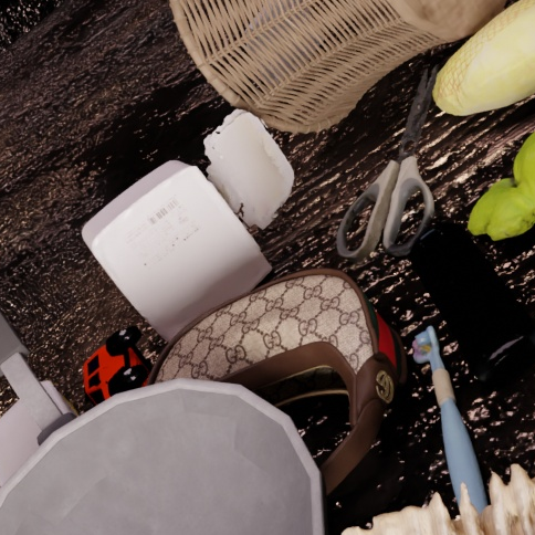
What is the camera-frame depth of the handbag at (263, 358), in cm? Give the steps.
Edges: (183, 329), (371, 446)
True size parallel to the image plane: about 12.1 cm
Apparent size = sqrt((371 - 183)^2 + (446 - 329)^2) = 221 px
Focal length: about 1010 px
Depth = focal length * true size / apparent size = 1010 * 12.1 / 221 = 55.3 cm
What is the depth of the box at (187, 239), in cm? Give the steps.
Edges: (118, 289), (290, 164)
True size parallel to the image plane: about 15.9 cm
Apparent size = sqrt((290 - 118)^2 + (289 - 164)^2) = 213 px
Depth = focal length * true size / apparent size = 1010 * 15.9 / 213 = 75.4 cm
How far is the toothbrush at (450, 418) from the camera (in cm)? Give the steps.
Edges: (425, 329), (480, 512)
True size parallel to the image plane: about 9.3 cm
Apparent size = sqrt((480 - 425)^2 + (512 - 329)^2) = 191 px
Depth = focal length * true size / apparent size = 1010 * 9.3 / 191 = 49.2 cm
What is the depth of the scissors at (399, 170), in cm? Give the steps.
Edges: (436, 68), (336, 249)
True size parallel to the image plane: about 14.7 cm
Apparent size = sqrt((436 - 336)^2 + (249 - 68)^2) = 207 px
Depth = focal length * true size / apparent size = 1010 * 14.7 / 207 = 71.7 cm
